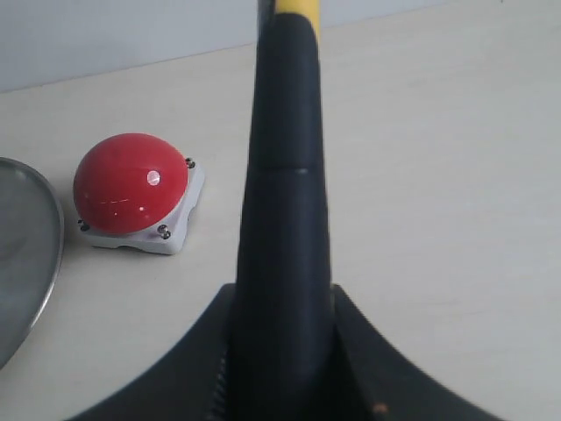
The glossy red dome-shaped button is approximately 8.4 cm in width.
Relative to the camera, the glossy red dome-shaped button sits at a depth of 32.5 cm.
